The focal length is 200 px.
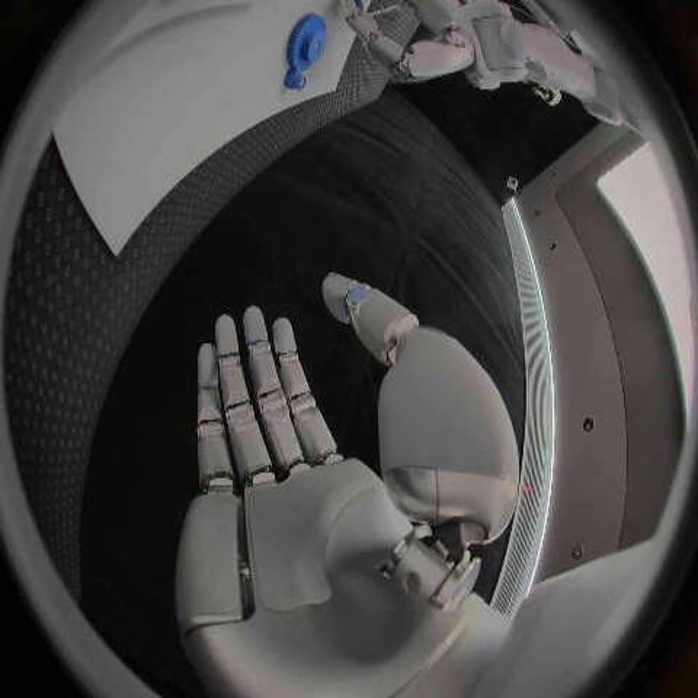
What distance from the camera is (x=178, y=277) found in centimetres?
18.1

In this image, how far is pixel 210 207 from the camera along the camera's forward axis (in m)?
0.185

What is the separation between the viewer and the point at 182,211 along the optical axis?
144 mm

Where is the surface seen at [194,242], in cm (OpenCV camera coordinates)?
(-19.1, -10.9, 19.1)

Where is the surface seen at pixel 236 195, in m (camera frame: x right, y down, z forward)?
(-0.153, -0.174, 0.221)

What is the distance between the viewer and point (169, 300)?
17.4 centimetres

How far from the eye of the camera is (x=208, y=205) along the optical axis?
18.1 centimetres

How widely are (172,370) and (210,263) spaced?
4.38 inches

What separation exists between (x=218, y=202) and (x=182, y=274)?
0.087 m

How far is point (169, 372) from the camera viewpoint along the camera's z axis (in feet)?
0.540

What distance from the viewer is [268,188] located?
0.243m

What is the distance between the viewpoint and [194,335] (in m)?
0.183

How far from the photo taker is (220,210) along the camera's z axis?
208mm

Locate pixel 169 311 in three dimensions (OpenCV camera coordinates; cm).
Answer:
(-20.4, -3.4, 17.2)
